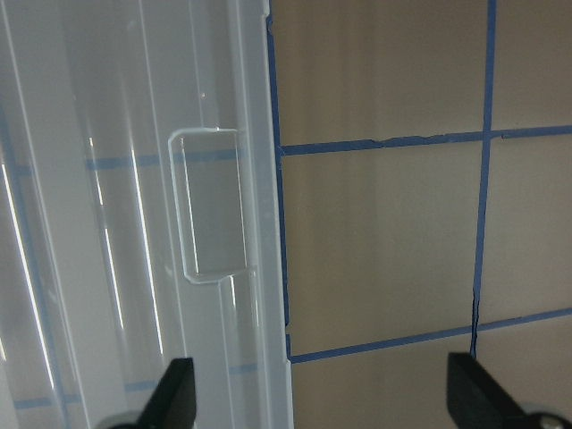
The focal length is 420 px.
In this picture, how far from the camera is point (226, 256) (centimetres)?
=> It's about 43.1 cm away.
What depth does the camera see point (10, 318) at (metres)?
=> Maybe 0.401 m.
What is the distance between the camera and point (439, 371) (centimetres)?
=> Approximately 52.6 cm.
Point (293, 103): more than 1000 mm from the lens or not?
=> Nope
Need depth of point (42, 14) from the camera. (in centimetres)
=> It's 34.6 cm away.
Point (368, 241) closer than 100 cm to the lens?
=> Yep
